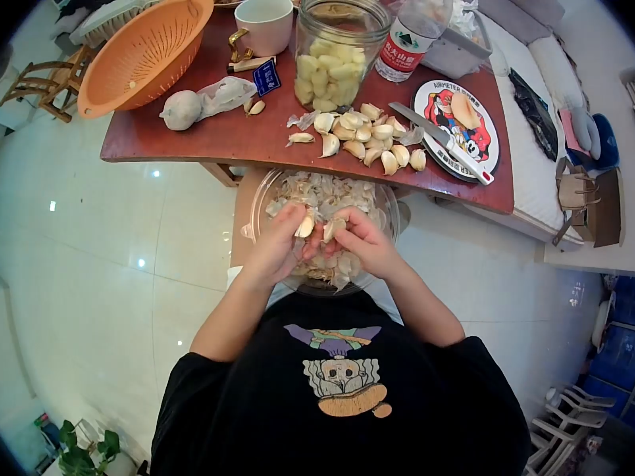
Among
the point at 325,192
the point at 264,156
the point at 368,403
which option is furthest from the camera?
the point at 325,192

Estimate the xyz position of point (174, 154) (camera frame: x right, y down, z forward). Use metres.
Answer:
(-0.209, -0.124, 0.299)

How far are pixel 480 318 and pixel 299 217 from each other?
1388 mm

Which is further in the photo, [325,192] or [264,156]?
[325,192]

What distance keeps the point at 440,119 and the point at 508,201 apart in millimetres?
197

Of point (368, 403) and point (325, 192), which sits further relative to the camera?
point (325, 192)

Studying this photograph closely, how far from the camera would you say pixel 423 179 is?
33.7 cm

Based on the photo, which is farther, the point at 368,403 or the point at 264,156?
the point at 264,156

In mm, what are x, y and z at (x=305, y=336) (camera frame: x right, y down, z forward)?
(-14, 117, 274)

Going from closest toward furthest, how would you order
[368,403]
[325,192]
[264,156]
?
[368,403] < [264,156] < [325,192]

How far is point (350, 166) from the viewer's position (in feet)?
1.07

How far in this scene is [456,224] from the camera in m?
1.01

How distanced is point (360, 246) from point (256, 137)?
0.21 m

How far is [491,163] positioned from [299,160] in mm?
330

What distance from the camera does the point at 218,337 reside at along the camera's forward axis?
301 mm

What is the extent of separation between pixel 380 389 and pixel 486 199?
34.8 centimetres

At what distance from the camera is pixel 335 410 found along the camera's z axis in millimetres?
177

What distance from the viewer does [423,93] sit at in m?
0.32

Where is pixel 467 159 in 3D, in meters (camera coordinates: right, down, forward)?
(0.235, -0.126, 0.318)

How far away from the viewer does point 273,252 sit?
307mm

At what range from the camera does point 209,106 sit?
295mm

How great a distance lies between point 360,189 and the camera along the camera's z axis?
395 mm

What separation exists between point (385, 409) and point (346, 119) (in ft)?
1.10
